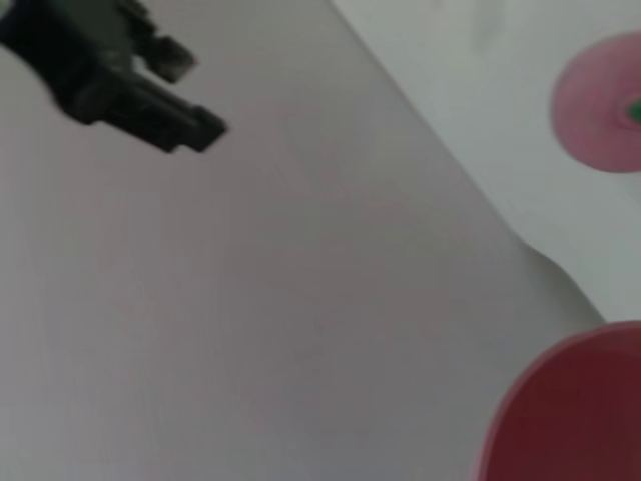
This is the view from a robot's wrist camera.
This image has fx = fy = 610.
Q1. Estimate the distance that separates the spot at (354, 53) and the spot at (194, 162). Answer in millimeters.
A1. about 182 millimeters

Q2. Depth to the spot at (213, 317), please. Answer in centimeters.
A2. about 48.4 centimeters

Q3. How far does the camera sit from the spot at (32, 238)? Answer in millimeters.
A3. about 528 millimeters

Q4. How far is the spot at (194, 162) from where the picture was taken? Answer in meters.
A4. about 0.545 meters

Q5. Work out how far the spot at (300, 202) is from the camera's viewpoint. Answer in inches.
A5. about 20.7 inches

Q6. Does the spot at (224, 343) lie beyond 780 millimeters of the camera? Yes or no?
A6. no

